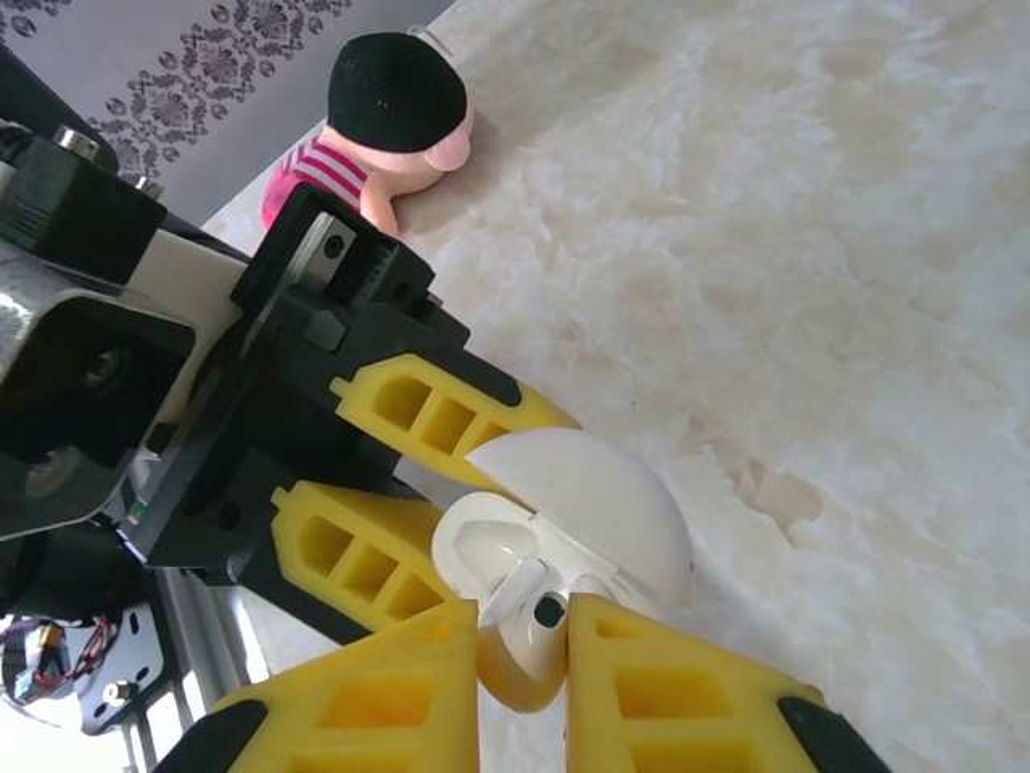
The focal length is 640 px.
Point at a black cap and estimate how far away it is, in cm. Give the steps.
Pixel: (398, 97)
Edges: (329, 92), (465, 92)
Size in pixels = 465 - 329 = 136 px
True size ≈ 9.4 cm
Depth = focal length · true size / size in pixels = 640 · 9.4 / 136 = 44.2 cm
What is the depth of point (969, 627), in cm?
24.7
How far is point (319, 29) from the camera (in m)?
0.581
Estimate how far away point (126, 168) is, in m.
0.567
